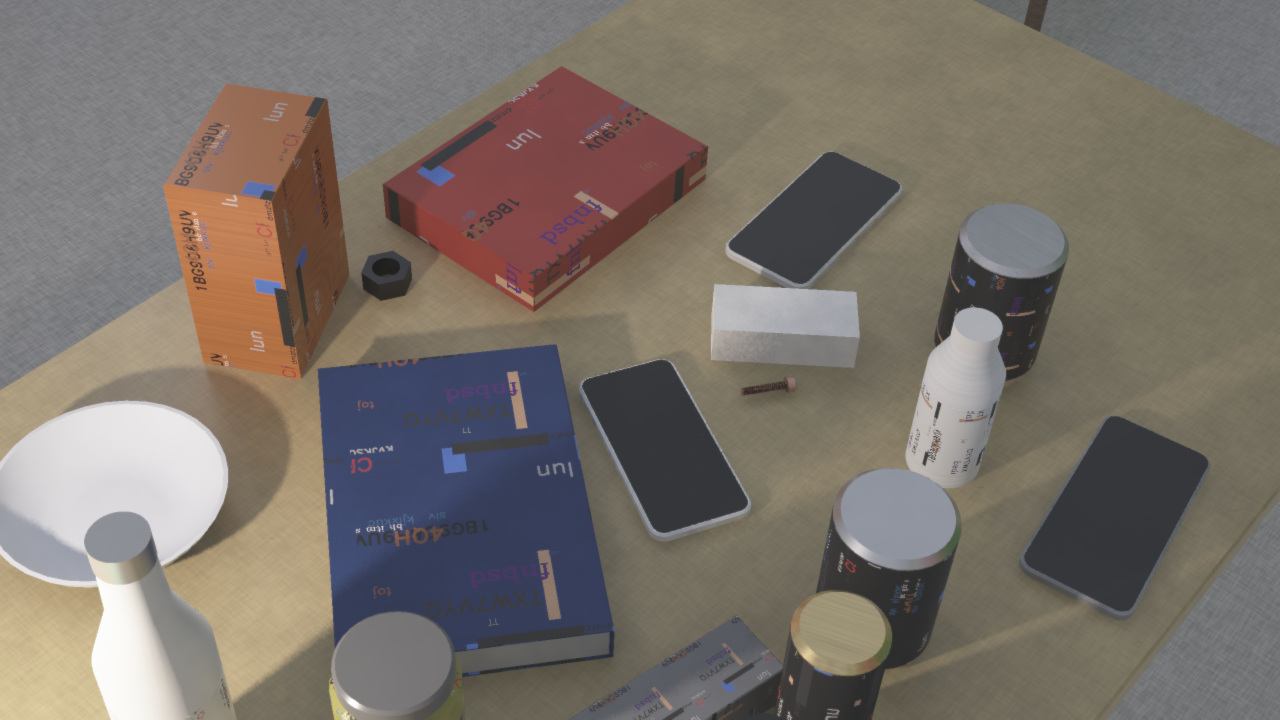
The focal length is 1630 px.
Query: How much farther from the viewer is the nut seen at (386, 267) than the can seen at (893, 551)? Report lengths in centimeters. Leave out the unit.
Result: 29.2
Query: What depth would a depth sensor at the camera report for point (212, 96)? Report lengths in centimeters. Leave out the unit.
Result: 250.1
Query: Which has more distance from the camera: the bottle seen at (958, 401) or point (857, 55)?
Result: point (857, 55)
Query: How far away does point (427, 481) sit from the point where this was shot? Report lengths in centimeters. Leave out the unit.
Result: 104.1
Query: Tell me how far into the scene the box seen at (260, 229) sits, measured from the camera. Report lengths in centimeters. Leave out the unit.
Result: 103.6
Query: When you look at this picture and think about how far things are from the camera, which would you say is nearer, point (94, 581) or point (389, 139)?
Result: point (94, 581)
Query: depth from camera for point (802, 685)
Report lengths in centimeters. Leave out the unit.
Result: 85.5
